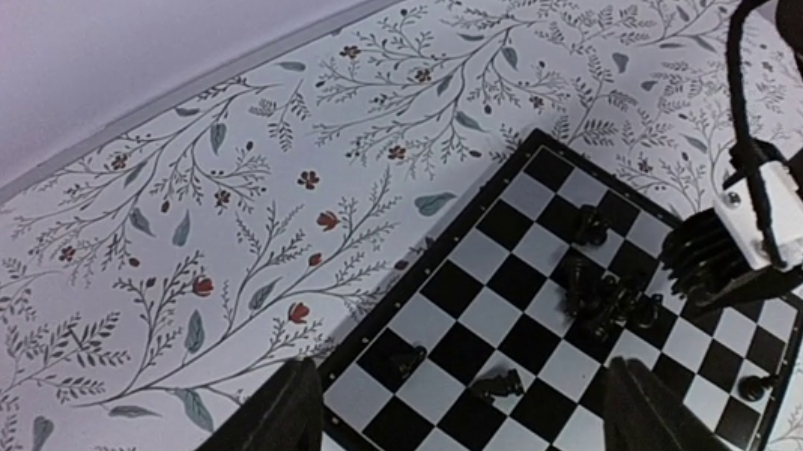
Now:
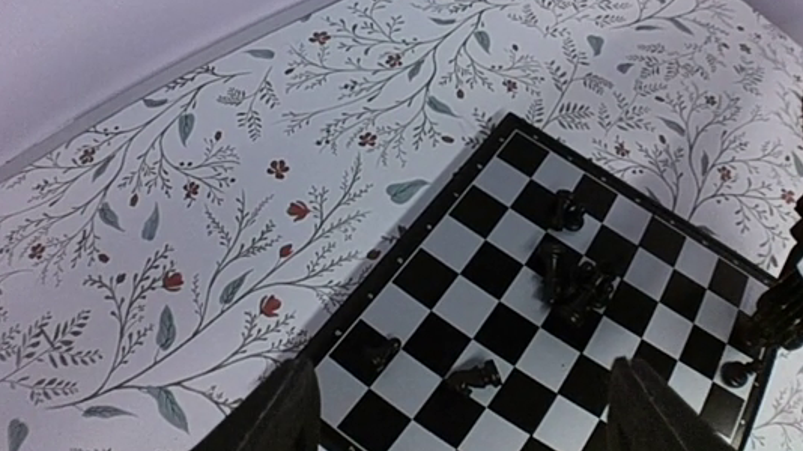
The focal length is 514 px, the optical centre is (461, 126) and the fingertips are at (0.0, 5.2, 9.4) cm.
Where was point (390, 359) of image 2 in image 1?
[416, 367]
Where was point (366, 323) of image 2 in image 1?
[392, 332]
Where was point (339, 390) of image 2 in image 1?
[364, 396]
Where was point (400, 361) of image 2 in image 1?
[425, 369]
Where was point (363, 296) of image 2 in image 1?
[390, 305]
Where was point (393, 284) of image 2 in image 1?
[420, 294]
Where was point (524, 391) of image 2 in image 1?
[545, 400]
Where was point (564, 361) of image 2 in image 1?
[585, 372]
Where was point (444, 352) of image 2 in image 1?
[468, 361]
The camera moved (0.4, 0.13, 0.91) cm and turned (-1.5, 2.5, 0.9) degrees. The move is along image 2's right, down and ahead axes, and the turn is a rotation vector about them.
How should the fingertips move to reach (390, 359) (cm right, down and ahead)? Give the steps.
Match in image 1: (416, 367)
Lens distortion: too large to triangulate
Estimated depth ≈ 28.6 cm
Right of the camera ≈ -4.3 cm
Down from the camera ≈ 14.0 cm
From the fingertips = (right, down, depth) - fingertips = (-4.3, 14.0, 28.6) - (0.0, 5.2, 9.4) = (-4.3, 8.8, 19.2) cm
Between the fingers? no
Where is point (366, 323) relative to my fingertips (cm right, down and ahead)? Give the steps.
Match in image 1: (392, 332)
Lens distortion: small
Corrected for the turn = (392, 332) rotated by (1.5, -2.5, -0.9) degrees = (373, 319)
Parallax in x = 373 - 366 = 7 px, too small to triangulate
Estimated depth ≈ 29.7 cm
Right of the camera ≈ -5.9 cm
Down from the camera ≈ 12.1 cm
From the fingertips = (right, down, depth) - fingertips = (-5.9, 12.1, 29.7) - (0.0, 5.2, 9.4) = (-5.9, 6.9, 20.3) cm
Between the fingers? no
